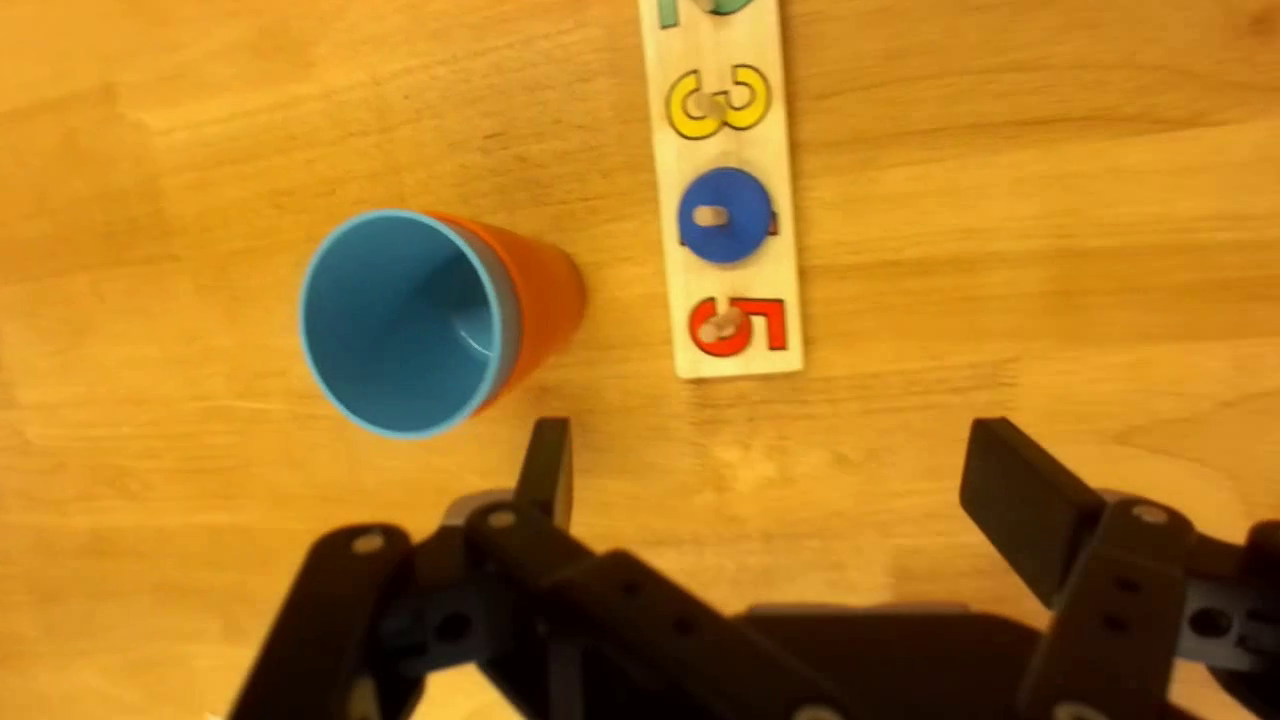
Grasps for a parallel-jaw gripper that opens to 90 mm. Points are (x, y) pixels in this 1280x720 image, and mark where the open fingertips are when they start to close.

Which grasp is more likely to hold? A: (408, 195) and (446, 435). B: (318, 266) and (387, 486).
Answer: A

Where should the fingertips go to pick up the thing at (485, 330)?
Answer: [[408, 195], [472, 432]]

